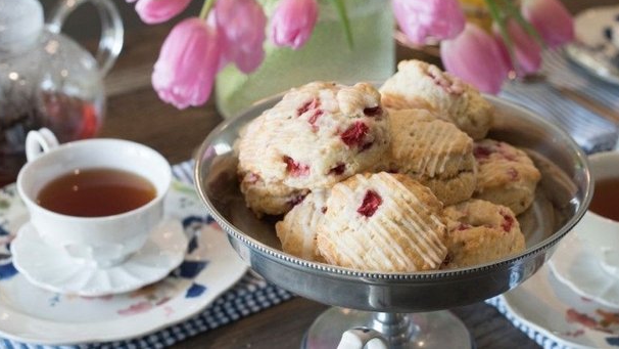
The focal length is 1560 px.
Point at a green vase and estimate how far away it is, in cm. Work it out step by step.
Location: (320, 46)
Edge pixels: (216, 89), (391, 13)
Span in the image = sqrt((391 - 216)^2 + (89 - 13)^2) = 191 px
Actual span ≈ 13.4 cm
Depth = focal length * actual span / span in the image = 1560 * 13.4 / 191 = 109.4 cm
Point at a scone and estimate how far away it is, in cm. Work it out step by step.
Location: (317, 136)
Edge pixels: (239, 160), (387, 115)
Span in the image = sqrt((387 - 239)^2 + (160 - 115)^2) = 155 px
Actual span ≈ 8.2 cm
Depth = focal length * actual span / span in the image = 1560 * 8.2 / 155 = 82.5 cm
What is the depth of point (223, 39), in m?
1.01
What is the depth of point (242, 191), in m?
0.86
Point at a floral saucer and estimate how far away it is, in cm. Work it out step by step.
Location: (92, 276)
Edge pixels: (14, 266), (184, 258)
Span in the image = sqrt((184 - 14)^2 + (266 - 258)^2) = 170 px
Actual span ≈ 10.4 cm
Depth = focal length * actual span / span in the image = 1560 * 10.4 / 170 = 95.4 cm
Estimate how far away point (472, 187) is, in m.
0.85
